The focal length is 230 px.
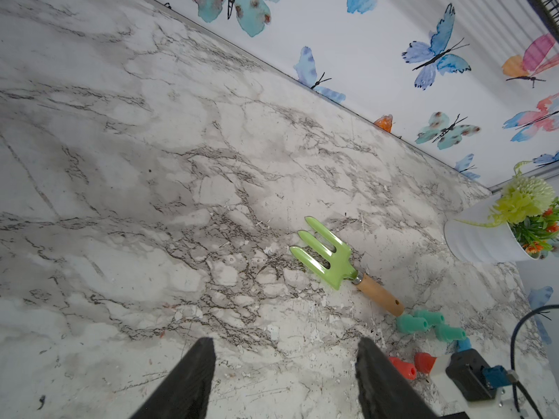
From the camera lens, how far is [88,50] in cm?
28.2

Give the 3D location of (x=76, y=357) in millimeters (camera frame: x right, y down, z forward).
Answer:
(-166, 113, 192)

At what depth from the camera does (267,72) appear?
418 millimetres

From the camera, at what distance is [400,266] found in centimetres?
41.1

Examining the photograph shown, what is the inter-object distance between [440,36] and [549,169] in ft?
1.94

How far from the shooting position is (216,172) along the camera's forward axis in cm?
30.5

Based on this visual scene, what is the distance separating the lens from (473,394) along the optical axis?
0.686 ft

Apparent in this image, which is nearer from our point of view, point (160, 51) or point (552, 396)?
point (160, 51)

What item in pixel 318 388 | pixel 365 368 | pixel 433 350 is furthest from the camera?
pixel 433 350

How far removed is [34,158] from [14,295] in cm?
11.6

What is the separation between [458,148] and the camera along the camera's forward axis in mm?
628

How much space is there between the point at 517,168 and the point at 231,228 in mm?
542

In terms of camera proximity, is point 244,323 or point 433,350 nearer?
point 244,323

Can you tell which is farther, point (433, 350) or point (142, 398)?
point (433, 350)

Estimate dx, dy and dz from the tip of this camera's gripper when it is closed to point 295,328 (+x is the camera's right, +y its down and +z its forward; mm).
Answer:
(19, 85, 191)

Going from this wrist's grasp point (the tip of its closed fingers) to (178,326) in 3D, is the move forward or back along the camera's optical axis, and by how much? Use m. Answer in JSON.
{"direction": "forward", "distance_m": 0.137}

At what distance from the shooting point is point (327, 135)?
436 millimetres

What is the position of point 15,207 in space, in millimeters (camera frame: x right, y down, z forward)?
(-228, -2, 206)

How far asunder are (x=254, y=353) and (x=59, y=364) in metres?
0.17

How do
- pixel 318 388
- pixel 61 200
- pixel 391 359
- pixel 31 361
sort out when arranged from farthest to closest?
pixel 391 359 > pixel 318 388 > pixel 61 200 > pixel 31 361

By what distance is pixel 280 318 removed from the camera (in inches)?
11.03

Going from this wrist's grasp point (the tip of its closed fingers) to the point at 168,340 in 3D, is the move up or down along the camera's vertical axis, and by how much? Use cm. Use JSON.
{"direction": "down", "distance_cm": 6.5}

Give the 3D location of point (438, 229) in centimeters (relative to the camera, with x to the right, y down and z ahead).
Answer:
(34.8, 4.2, 50.9)

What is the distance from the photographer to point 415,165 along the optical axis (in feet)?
1.82

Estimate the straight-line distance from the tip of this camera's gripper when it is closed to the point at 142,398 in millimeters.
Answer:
190

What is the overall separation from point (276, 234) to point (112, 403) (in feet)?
0.71

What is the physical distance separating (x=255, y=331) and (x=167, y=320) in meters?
0.09
